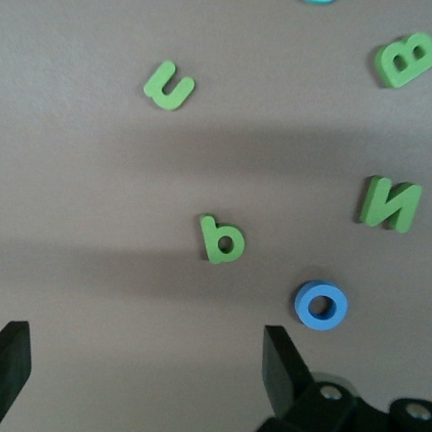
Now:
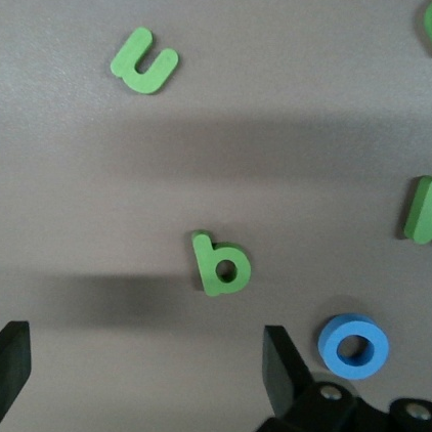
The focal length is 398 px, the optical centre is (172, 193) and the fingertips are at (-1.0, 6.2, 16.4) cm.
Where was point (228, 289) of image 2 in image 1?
[227, 258]
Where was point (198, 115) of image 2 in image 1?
[207, 126]
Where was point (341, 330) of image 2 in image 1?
[312, 291]
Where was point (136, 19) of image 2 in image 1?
[163, 54]
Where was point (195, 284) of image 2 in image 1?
[201, 254]
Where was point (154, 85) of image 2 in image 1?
[175, 103]
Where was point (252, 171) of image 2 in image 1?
[247, 169]
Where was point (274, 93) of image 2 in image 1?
[265, 111]
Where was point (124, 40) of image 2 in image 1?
[154, 69]
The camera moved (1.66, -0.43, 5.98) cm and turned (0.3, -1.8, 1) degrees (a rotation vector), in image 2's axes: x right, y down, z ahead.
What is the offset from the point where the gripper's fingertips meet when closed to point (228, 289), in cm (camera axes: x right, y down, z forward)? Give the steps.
Match in image 1: (227, 258)
Lens distortion: small
With the camera's turn undone = (227, 258) rotated by (-0.3, 1.8, -1) degrees = (241, 259)
Disparity in y = 259 - 289 = -30 px
Pixels from centre = 259 - 193 = 66 px
Depth = (focal length * move down - pixels from centre * move ahead) / disparity = (398 * (-0.43) - 66 * 5.98) / (-30) = (-171.14 - 394.68) / (-30) = -565.82 / (-30) = 18.9 cm
Right of the camera = (x - centre x) * depth / focal length = (228 - 172) * 18.9 / 398 = 2.7 cm
Down from the camera = (y - centre y) * depth / focal length = (289 - 193) * 18.9 / 398 = 4.6 cm
Offset = (right, down, depth) - fingertips = (2.7, 4.6, 18.9) - (-1.0, 6.2, 16.4) = (3.7, -1.6, 2.5) cm
Would closing now pinch that exact spot? no
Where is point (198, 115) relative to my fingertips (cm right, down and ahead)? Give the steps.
Match in image 1: (207, 126)
Lens distortion: small
With the camera's turn undone = (207, 126) rotated by (-0.3, 1.8, -1) degrees = (218, 127)
Disparity in x = 218 - 198 = 20 px
Pixels from centre = 218 - 172 = 46 px
Depth = (focal length * move right - pixels from centre * move ahead) / disparity = (398 * 1.66 - 46 * 5.98) / 20 = (660.68 - 275.08) / 20 = 385.6 / 20 = 19.3 cm
Right of the camera = (x - centre x) * depth / focal length = (198 - 172) * 19.3 / 398 = 1.3 cm
Down from the camera = (y - centre y) * depth / focal length = (115 - 193) * 19.3 / 398 = -3.8 cm
Offset = (right, down, depth) - fingertips = (1.3, -3.8, 19.3) - (-1.0, 6.2, 16.4) = (2.3, -10.0, 2.9) cm
Would closing now pinch that exact spot? no
